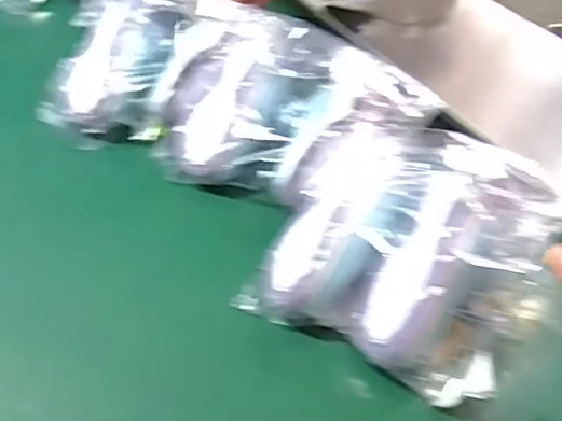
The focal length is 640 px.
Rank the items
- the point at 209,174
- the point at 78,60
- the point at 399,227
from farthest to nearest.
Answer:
the point at 78,60, the point at 209,174, the point at 399,227

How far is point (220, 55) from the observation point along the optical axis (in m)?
0.657

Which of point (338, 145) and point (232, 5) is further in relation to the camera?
point (232, 5)

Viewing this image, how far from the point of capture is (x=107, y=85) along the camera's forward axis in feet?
2.115

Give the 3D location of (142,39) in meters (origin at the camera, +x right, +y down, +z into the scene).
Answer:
(-0.146, -0.182, 0.677)

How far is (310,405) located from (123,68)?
1.278 feet

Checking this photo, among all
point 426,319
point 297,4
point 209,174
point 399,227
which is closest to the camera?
point 426,319

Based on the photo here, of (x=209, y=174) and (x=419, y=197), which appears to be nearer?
(x=419, y=197)

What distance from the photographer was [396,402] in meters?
0.465

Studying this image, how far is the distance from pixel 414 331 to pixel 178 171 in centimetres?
27.9

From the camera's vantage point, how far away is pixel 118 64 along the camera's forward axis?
655mm

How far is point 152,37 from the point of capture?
0.683 metres

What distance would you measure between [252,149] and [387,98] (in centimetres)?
15.0

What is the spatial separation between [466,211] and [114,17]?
43.6cm

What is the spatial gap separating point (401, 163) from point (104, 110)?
1.003ft

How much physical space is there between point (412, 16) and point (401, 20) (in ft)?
0.062

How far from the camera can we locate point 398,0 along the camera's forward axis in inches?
40.74

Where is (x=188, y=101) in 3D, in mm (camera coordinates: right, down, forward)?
(-92, -109, 638)

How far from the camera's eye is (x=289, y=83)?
2.068 ft

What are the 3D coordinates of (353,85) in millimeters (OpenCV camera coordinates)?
(70, -122, 617)

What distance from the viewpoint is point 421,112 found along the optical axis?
65.8 centimetres

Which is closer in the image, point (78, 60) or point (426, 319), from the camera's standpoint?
point (426, 319)

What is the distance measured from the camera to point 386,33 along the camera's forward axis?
1048 mm
